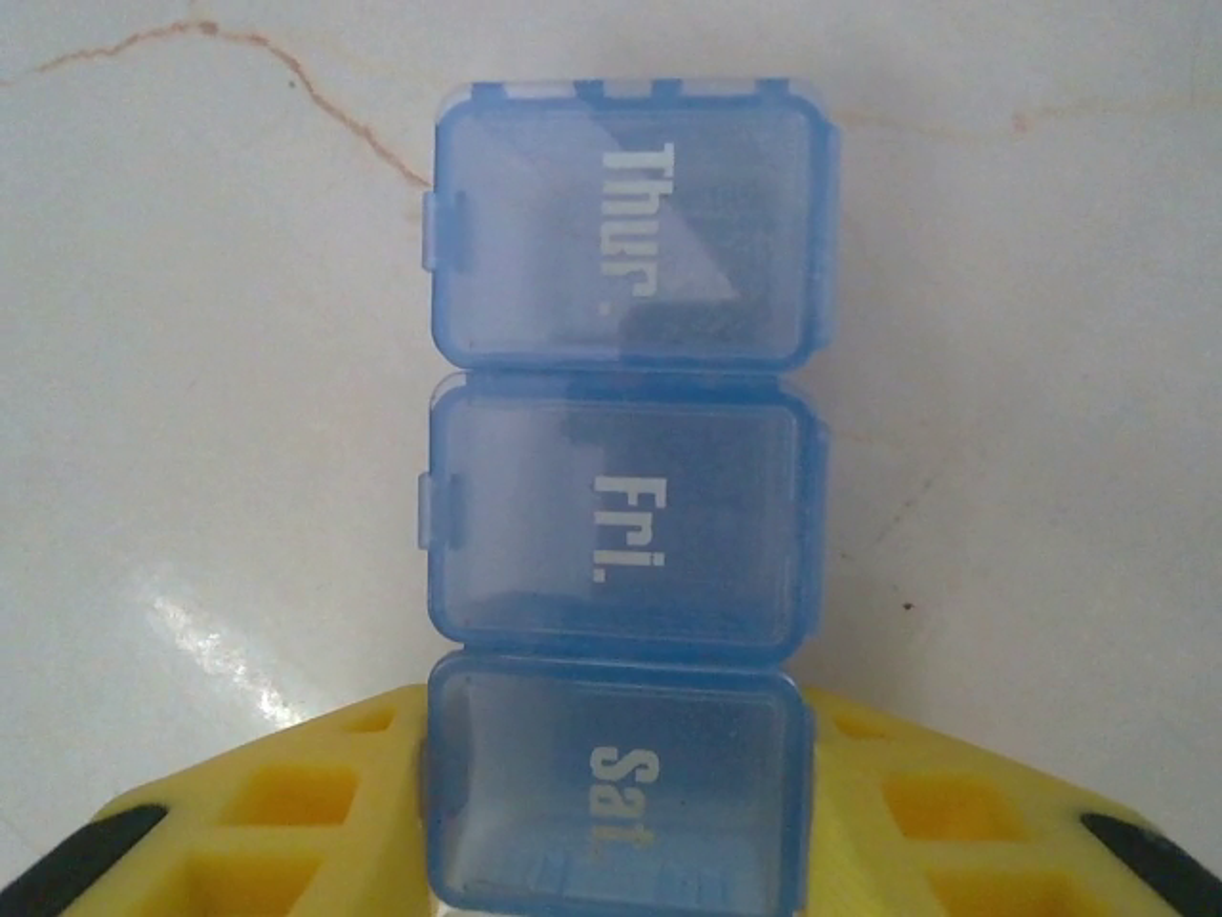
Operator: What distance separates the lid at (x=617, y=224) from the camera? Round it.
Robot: about 7 centimetres
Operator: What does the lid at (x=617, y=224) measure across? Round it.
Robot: about 3 centimetres
